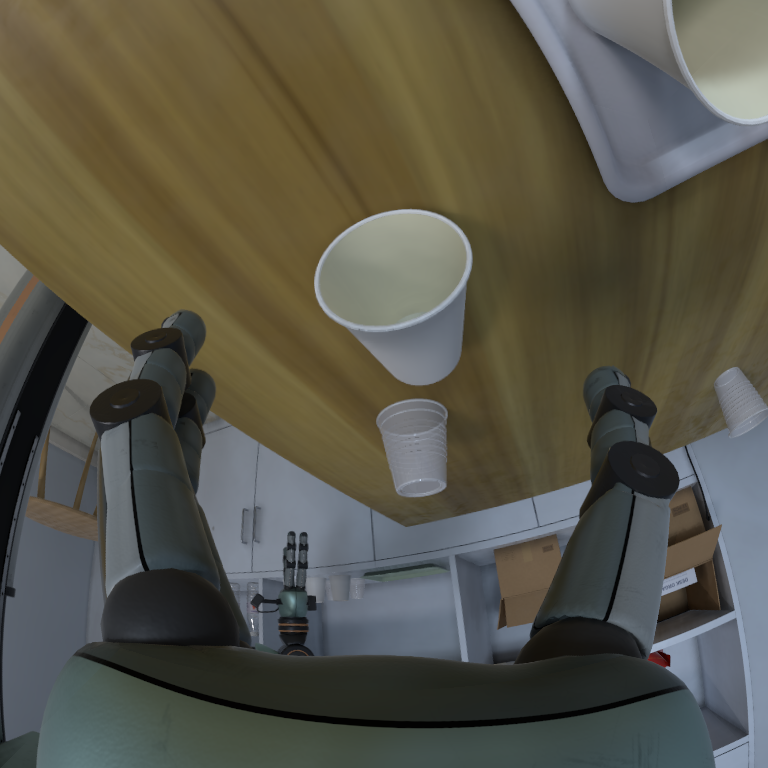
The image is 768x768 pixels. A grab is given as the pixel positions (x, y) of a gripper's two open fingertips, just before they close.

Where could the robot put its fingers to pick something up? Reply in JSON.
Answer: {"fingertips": [[391, 259], [401, 300]]}

